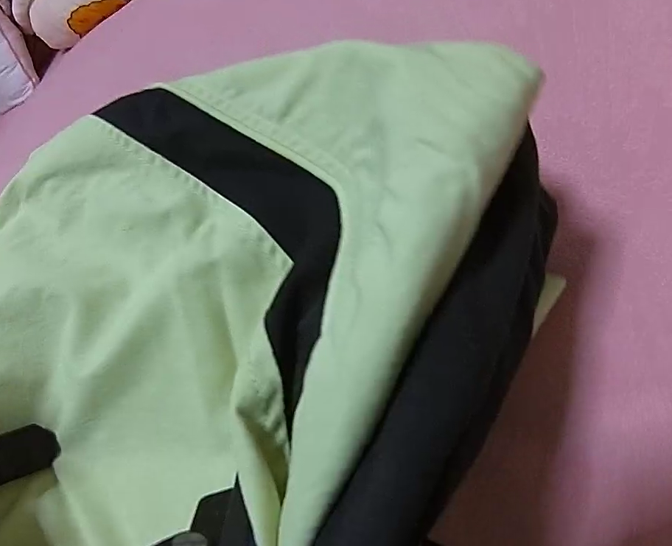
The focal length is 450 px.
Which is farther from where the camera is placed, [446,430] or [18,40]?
[18,40]

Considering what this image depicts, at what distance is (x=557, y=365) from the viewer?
13.0 centimetres

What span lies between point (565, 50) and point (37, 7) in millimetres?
1278

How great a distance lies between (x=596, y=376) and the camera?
12.2 centimetres

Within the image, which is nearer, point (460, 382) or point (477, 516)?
point (460, 382)

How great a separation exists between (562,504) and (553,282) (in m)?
0.072

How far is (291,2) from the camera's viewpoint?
401 mm

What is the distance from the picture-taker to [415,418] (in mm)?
77

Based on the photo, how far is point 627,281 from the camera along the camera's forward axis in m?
0.133

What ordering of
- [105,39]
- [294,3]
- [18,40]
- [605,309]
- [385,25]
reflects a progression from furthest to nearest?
1. [18,40]
2. [105,39]
3. [294,3]
4. [385,25]
5. [605,309]

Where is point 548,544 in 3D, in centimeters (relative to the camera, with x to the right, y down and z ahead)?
(6.3, 7.4, 10.1)

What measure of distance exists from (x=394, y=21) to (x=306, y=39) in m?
0.079

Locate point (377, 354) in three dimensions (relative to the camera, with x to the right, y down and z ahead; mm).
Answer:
(8, 15, 82)

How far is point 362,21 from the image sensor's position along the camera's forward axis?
31.1cm

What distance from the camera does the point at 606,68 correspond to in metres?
0.187

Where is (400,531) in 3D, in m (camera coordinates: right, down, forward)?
(0.012, 0.043, 0.066)

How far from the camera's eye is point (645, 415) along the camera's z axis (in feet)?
0.354

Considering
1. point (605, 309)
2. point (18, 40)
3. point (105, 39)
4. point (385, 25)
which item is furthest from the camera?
point (18, 40)

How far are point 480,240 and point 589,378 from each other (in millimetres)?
67

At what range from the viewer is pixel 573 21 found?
21.5cm

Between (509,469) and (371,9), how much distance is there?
334 mm

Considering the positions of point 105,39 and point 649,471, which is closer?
point 649,471

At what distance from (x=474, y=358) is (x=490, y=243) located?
0.089 ft
